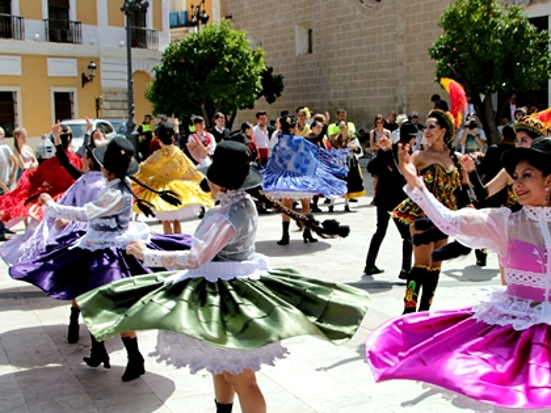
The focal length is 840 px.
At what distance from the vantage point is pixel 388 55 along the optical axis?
29094mm

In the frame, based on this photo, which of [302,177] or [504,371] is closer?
[504,371]

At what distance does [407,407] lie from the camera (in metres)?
5.50

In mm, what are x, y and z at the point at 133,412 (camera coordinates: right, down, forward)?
(-949, 1377, 5638)

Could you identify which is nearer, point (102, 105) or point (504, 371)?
point (504, 371)

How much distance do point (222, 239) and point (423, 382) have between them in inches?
55.9

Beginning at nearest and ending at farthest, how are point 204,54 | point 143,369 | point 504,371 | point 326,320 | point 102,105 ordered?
point 504,371
point 326,320
point 143,369
point 204,54
point 102,105

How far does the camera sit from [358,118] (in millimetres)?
30752

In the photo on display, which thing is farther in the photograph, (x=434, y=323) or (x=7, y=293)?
(x=7, y=293)

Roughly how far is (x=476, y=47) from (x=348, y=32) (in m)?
12.4

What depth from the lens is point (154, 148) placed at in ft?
38.1

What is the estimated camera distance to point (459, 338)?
11.8 ft

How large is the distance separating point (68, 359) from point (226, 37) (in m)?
23.7

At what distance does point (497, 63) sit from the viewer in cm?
1937

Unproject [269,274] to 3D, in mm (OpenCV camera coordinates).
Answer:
(-31, 374, 4617)

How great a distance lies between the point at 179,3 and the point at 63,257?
5443cm

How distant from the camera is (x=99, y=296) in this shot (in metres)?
4.59

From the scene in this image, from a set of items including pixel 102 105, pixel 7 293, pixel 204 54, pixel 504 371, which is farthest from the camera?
pixel 102 105

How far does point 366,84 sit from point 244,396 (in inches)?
1051

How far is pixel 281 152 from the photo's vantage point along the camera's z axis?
40.8 ft

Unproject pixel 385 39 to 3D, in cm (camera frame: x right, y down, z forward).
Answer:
(379, -574, 2925)

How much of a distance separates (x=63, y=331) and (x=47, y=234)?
40.6 inches

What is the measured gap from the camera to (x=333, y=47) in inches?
1273
